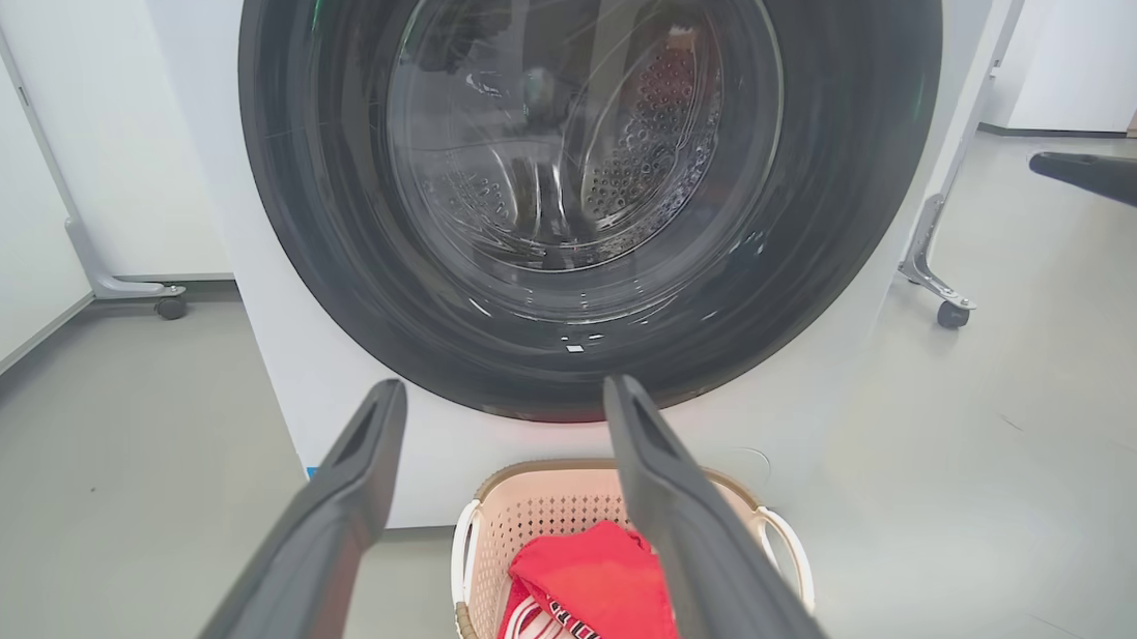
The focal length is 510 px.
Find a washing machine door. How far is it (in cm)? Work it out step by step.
Location: (319, 209)
Endpoints: (255, 181), (911, 181)
Size in the image = 911 − 255 = 656 px
Real size ≈ 44.6 cm
Distance = focal length × real size ÷ size in the image = 510 × 44.6 ÷ 656 = 34.7 cm
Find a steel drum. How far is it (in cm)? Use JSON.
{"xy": [652, 136], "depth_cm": 39.9}
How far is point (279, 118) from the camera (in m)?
0.336
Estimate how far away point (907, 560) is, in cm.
55.2
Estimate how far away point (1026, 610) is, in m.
0.496
